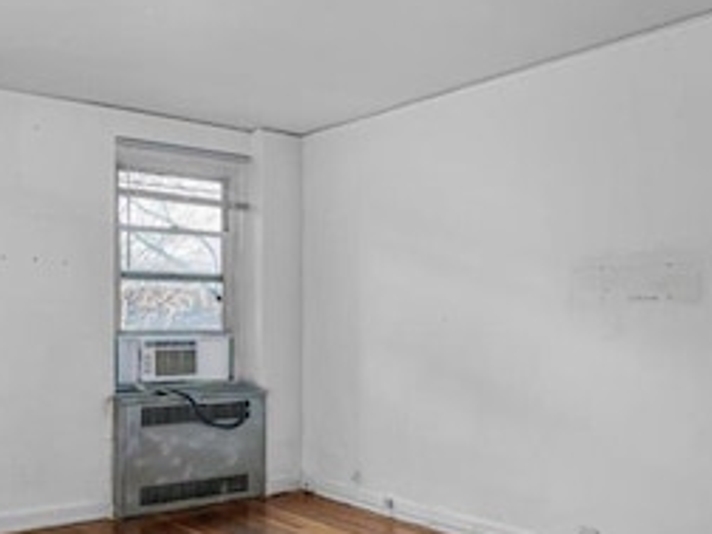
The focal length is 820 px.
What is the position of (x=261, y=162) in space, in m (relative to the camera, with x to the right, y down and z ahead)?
(-0.64, -0.75, 6.36)

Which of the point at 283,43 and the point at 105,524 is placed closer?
the point at 283,43

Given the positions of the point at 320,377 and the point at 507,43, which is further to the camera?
the point at 320,377

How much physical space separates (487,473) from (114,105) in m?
3.41

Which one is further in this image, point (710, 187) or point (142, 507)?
point (142, 507)

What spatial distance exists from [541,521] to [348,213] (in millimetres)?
2628

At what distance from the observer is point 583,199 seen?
13.5 ft

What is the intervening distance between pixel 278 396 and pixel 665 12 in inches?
155

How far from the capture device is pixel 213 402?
19.3 feet

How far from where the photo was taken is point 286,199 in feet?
21.1

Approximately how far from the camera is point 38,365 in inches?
217

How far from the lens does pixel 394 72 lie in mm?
4726

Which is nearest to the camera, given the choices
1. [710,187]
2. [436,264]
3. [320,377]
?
[710,187]

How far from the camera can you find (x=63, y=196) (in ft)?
18.6

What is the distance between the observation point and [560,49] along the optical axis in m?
4.16

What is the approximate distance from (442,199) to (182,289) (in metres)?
2.16

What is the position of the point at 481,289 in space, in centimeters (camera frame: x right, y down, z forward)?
(75, 14, 473)

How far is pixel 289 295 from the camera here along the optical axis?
640 centimetres

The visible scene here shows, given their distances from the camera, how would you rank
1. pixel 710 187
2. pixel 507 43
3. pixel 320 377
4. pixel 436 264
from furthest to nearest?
pixel 320 377
pixel 436 264
pixel 507 43
pixel 710 187

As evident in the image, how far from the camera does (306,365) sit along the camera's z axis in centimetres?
633

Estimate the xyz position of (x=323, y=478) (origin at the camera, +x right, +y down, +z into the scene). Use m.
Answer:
(-0.21, 1.58, 6.08)

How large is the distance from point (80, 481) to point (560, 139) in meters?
3.74

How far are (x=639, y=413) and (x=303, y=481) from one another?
3.23 meters
